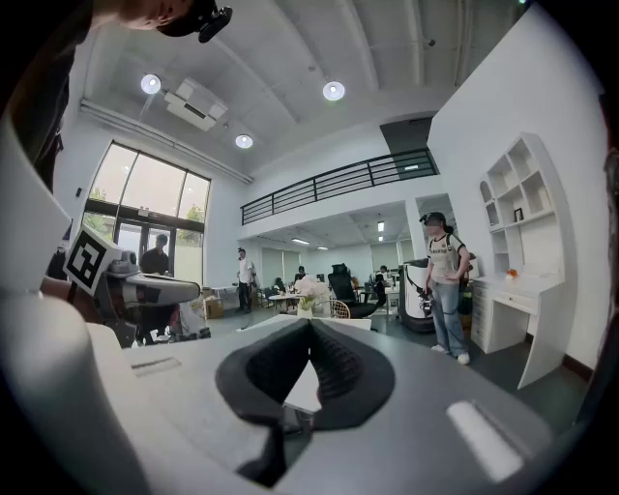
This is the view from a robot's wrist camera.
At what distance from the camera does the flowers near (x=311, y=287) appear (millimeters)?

Close to 555 millimeters.

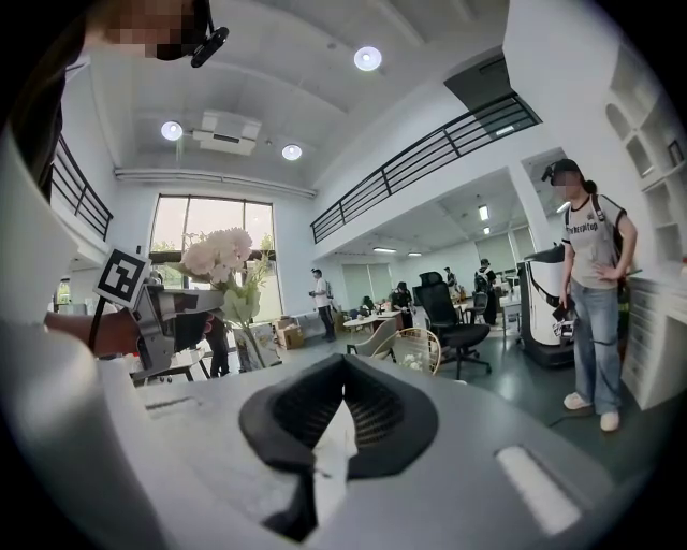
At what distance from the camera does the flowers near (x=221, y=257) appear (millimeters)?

Close to 197 millimeters.

